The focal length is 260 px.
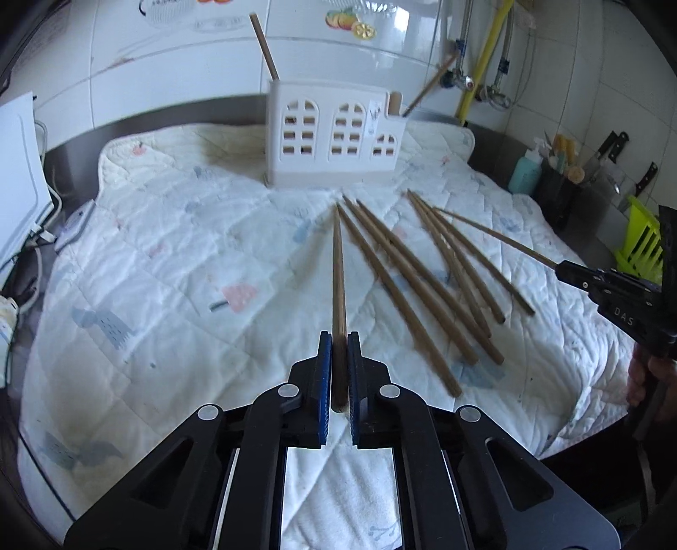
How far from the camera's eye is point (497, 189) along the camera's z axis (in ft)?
1.525

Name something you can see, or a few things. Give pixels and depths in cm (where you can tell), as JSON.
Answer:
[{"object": "brown chopstick", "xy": [337, 271]}, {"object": "white quilt", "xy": [169, 262], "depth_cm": 20.0}, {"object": "tiled wall", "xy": [381, 42]}, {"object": "teal bottle", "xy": [525, 169], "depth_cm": 46.8}, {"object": "white holder", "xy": [334, 131], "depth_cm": 29.1}, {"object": "yellow pipe", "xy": [487, 55]}]

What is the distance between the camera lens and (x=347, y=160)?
0.325m

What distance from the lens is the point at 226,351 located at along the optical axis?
0.153m

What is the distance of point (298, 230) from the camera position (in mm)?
258

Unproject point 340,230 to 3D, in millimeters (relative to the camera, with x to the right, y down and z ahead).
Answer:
(-1, -43, 262)

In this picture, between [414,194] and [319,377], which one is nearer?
[319,377]

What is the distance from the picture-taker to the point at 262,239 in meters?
0.240

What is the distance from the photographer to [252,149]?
38.8 centimetres

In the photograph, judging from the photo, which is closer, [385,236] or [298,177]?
[385,236]

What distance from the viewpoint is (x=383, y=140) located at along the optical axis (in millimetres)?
324

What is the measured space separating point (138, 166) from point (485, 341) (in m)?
0.530

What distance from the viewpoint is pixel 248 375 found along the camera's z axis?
14.5 centimetres

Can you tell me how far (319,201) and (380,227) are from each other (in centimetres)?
8.4

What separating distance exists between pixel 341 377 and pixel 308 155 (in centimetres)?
27.9

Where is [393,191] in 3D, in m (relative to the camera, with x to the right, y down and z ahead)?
(0.076, -0.118, 0.360)

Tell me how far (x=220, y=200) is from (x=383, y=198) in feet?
0.685

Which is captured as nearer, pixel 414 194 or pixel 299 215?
pixel 299 215
